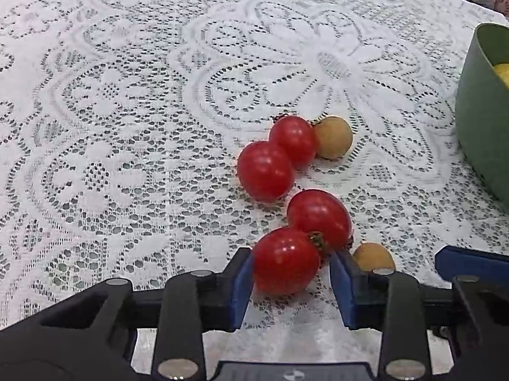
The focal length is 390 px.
Question: Guess how far the brown round fruit at x=333, y=133 is from the lens.
Answer: 23.2 cm

Question: From the camera's point of view, which is nearer: the lacy white cloth or the red tomato at x=286, y=259?
Answer: The red tomato

Question: will need to grip the brown round fruit at x=333, y=133, how wide is it
Answer: 2.3 cm

